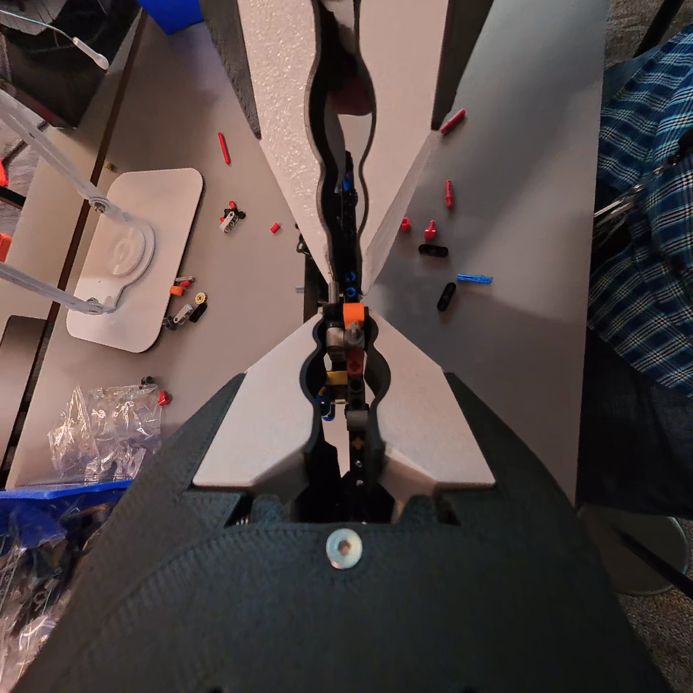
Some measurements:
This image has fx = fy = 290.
please estimate depth for the spot at <441, 490>
No need to be exact. Tell me briefly.
Answer: 6 cm from the camera.
Tell me which of the spot at <1, 33> and the spot at <645, 523> is more distant from the lens. Tell me briefly.
Answer: The spot at <645, 523> is deeper.
I'm checking: the spot at <166, 265> further than 60 cm from the camera?
Answer: no
Depth of the spot at <298, 103> from the viewer? No need to be exact. Tell me briefly.
Answer: Maybe 10 cm.
I need the actual distance from the spot at <645, 523> to the spot at <496, 426>, not the on-screen one. No need to be exact. Tell me briefly.
Answer: Roughly 101 cm.
